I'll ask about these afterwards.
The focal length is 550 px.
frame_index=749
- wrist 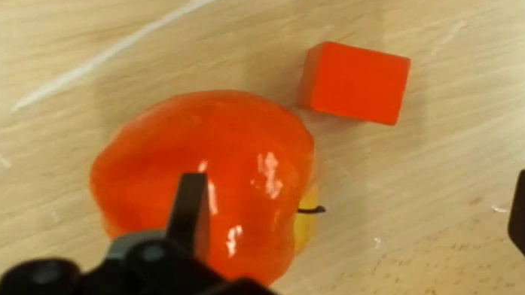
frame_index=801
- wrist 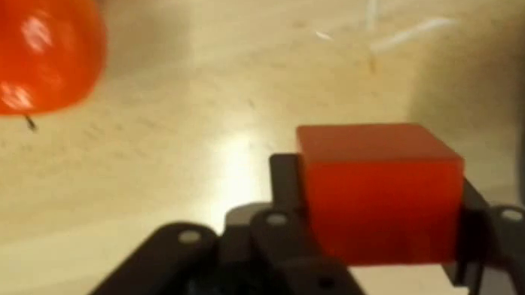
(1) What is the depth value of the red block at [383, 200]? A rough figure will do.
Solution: around 0.13 meters
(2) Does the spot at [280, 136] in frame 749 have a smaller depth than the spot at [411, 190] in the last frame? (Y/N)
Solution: N
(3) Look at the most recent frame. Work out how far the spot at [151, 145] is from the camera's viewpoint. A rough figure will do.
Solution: around 0.31 meters
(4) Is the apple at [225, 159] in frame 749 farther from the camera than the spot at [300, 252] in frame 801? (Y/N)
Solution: Y
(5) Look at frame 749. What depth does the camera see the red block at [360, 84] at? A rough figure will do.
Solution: around 0.22 meters
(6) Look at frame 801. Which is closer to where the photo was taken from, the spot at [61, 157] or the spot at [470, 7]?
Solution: the spot at [470, 7]
